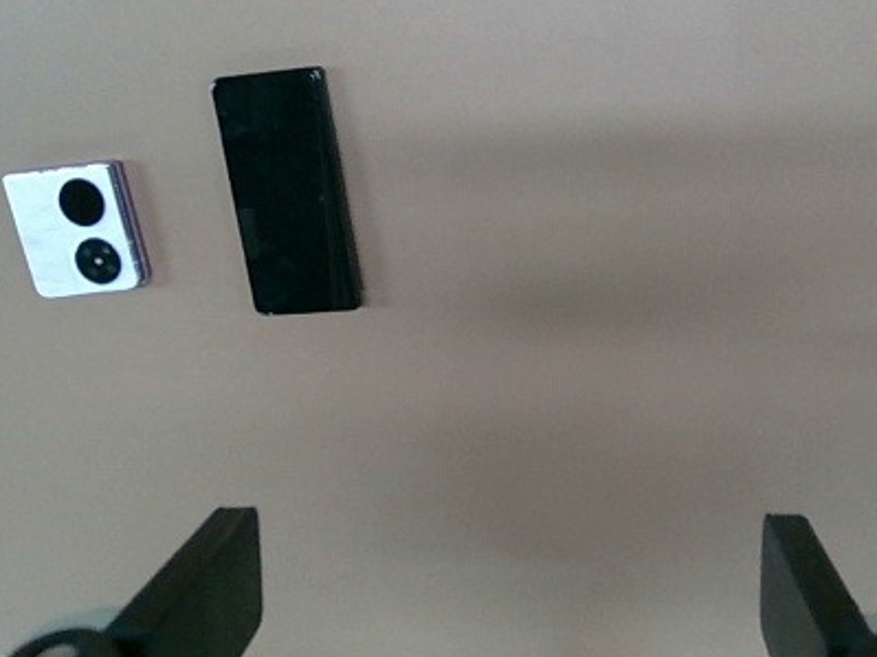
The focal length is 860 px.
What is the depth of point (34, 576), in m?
0.640
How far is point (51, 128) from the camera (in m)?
0.550
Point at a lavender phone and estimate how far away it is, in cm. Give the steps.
Pixel: (78, 231)
Edges: (60, 168), (91, 294)
Span in pixels = √((91 - 60)² + (294 - 168)²) = 130 px
Real span ≈ 8.5 cm
Distance = focal length · real span / span in pixels = 860 · 8.5 / 130 = 56.2 cm
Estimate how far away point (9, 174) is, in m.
0.550
